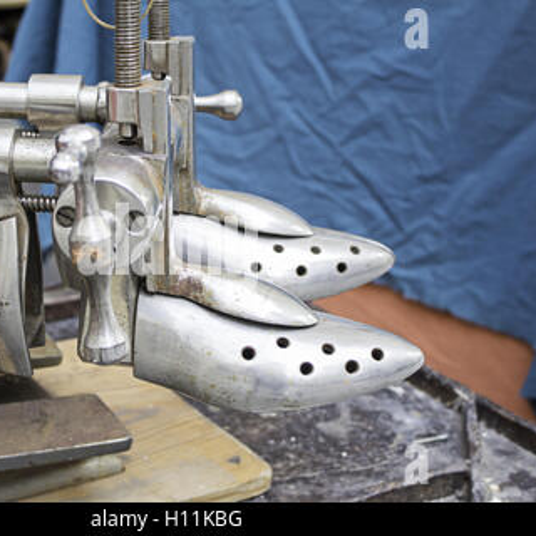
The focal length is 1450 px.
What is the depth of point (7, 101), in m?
0.848
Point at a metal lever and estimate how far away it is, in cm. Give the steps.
Position in the image: (89, 247)
Opposite edges: (72, 126), (106, 364)
Apparent size = √((106 - 72)² + (364 - 126)²) = 240 px
Real size ≈ 11.5 cm
Depth = focal length × real size / apparent size = 1450 × 11.5 / 240 = 69.5 cm
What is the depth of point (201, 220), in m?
0.911
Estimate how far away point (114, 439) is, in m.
0.849
